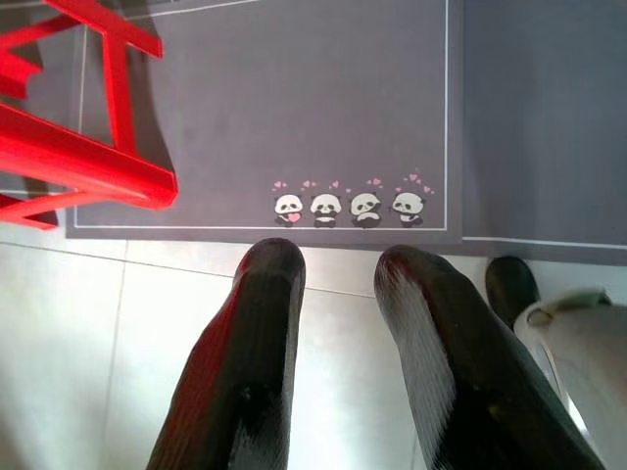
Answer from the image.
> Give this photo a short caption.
Gripper above a grey panda mat
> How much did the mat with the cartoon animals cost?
Can't tell from the photo
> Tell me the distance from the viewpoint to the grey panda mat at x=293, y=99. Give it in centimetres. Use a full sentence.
The range from the camera to the grey panda mat at x=293, y=99 is 75.9 cm.
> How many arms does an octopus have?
An octopus has eight arms.
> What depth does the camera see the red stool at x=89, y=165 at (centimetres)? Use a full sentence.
Measured from the camera, the red stool at x=89, y=165 is 62.7 cm away.
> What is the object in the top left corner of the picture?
A red frame, possibly a stool
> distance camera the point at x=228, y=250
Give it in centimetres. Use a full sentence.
The distance between the lens and the point at x=228, y=250 is 78.4 cm.
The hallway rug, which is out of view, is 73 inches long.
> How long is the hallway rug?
The hallway rug is 73 inches long.
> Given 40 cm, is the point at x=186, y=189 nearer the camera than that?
Nope
